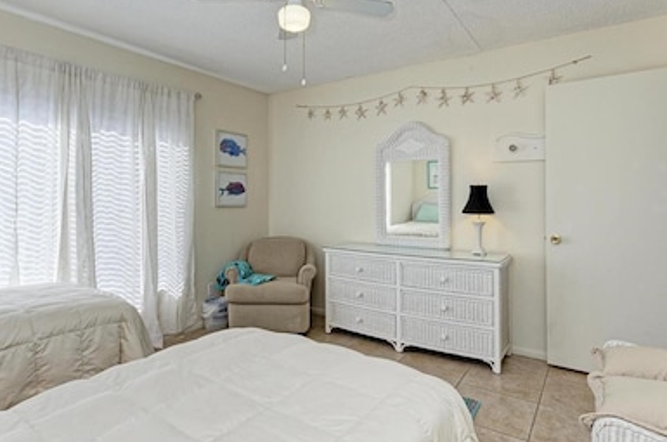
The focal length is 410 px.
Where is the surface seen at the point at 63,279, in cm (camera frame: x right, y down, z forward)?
(-199, 42, 290)

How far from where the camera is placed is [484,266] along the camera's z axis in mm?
3144

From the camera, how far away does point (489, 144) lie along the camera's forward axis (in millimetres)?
3478

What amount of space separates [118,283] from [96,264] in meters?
0.26

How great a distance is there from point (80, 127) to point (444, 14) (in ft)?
9.07

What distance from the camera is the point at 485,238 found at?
3559mm

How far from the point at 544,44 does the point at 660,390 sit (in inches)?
103

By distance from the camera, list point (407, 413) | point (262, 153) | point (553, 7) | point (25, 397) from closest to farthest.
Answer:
1. point (407, 413)
2. point (25, 397)
3. point (553, 7)
4. point (262, 153)

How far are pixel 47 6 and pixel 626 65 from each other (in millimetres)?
4023

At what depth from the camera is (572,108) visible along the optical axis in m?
3.04

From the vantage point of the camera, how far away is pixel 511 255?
3.46 meters

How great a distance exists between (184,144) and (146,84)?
2.01 feet

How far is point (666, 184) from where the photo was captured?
2.78 metres

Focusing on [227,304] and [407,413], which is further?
[227,304]

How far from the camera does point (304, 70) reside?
3.84m

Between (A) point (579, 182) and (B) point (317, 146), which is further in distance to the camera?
(B) point (317, 146)

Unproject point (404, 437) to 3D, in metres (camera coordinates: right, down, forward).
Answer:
(0.19, 0.60, 1.20)

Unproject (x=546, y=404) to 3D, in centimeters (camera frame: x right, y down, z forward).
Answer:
(131, 112, 270)

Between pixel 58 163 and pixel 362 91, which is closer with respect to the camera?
pixel 58 163

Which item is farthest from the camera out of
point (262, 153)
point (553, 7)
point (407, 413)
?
point (262, 153)

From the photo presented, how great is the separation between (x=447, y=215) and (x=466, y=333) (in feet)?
3.29

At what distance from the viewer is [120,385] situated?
55.1 inches

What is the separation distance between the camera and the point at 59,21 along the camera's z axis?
9.01 feet
